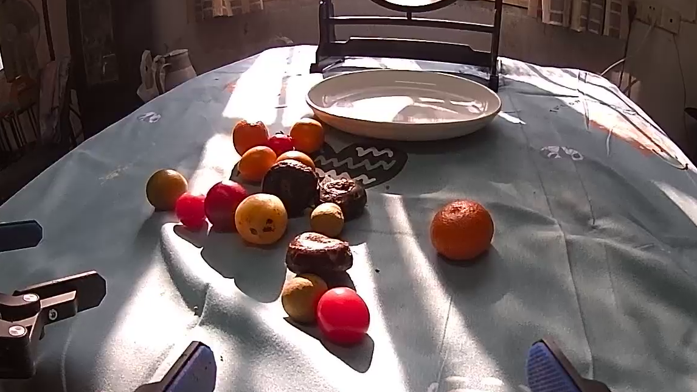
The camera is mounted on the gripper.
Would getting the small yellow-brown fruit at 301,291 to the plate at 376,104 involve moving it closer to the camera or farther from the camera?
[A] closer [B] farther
B
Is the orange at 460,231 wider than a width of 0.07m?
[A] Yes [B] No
B
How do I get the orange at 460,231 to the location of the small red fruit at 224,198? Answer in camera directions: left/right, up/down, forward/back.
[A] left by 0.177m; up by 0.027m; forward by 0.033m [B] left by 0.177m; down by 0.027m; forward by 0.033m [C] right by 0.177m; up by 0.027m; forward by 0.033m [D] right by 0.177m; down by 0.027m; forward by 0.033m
A
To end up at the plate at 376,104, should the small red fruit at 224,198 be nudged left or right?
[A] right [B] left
A
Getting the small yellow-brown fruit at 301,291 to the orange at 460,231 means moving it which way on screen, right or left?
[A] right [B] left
A
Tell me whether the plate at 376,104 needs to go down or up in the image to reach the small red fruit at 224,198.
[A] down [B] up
A
